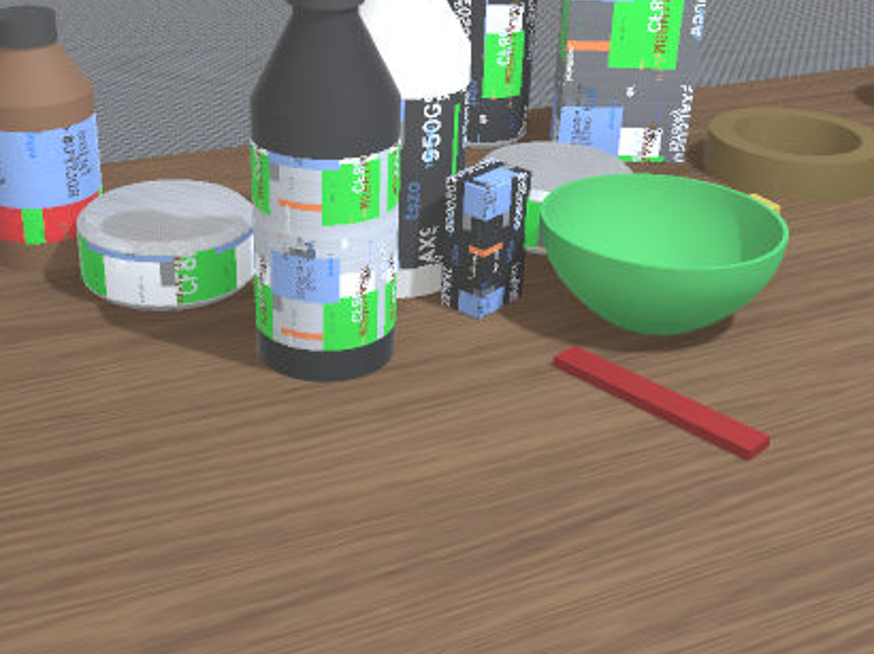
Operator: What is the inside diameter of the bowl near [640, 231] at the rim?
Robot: 10.6 centimeters.
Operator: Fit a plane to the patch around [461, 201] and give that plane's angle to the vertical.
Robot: 0°.
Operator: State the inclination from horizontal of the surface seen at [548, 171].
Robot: 0°.
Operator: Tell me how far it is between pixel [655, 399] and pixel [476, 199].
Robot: 11.8 centimeters.
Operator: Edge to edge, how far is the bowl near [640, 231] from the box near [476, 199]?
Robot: 0.5 centimeters.
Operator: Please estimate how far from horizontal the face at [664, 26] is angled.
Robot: 90°.
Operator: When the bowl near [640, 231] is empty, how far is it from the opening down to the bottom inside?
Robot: 4.4 centimeters.
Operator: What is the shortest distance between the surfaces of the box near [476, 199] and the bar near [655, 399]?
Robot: 4.9 centimeters.
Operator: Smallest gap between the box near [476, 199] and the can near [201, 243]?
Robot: 9.2 centimeters.
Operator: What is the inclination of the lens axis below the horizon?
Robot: 28°.
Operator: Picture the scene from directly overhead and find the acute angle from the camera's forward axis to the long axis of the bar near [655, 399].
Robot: 47°.
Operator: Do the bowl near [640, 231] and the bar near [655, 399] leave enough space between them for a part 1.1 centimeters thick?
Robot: Yes.
